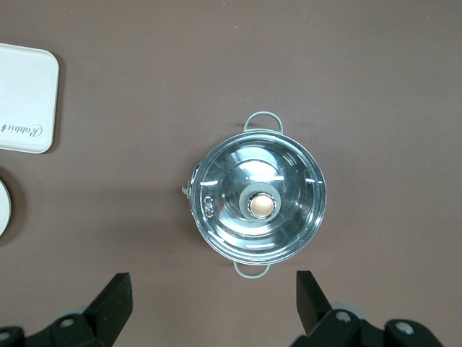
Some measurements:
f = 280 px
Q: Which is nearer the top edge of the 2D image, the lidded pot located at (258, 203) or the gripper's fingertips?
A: The lidded pot located at (258, 203) is closer to the top edge than the gripper's fingertips.
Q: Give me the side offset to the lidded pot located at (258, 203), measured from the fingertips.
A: Lining my fingers up with the lidded pot located at (258, 203) takes a sideways move of 2.1 in right.
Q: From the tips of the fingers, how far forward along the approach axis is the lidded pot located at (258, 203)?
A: The approach depth from the fingertips to the lidded pot located at (258, 203) is about 11.0 in.
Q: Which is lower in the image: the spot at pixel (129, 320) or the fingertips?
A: The spot at pixel (129, 320) is lower in the image.
